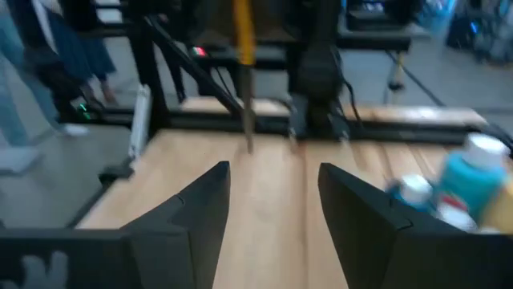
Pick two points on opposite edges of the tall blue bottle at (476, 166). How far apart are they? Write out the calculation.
Real size ≈ 6.7 cm
Edge pixels: (457, 198), (494, 138)
Size in pixels = sqrt((494 - 457)^2 + (198 - 138)^2) = 70 px
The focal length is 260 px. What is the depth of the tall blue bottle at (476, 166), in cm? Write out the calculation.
Depth = focal length * real size / size in pixels = 260 * 6.7 / 70 = 24.9 cm
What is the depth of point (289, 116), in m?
0.594
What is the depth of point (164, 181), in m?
0.460
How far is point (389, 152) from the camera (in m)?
0.514
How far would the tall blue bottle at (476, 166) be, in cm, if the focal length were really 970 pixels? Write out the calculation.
Depth = focal length * real size / size in pixels = 970 * 6.7 / 70 = 92.8 cm
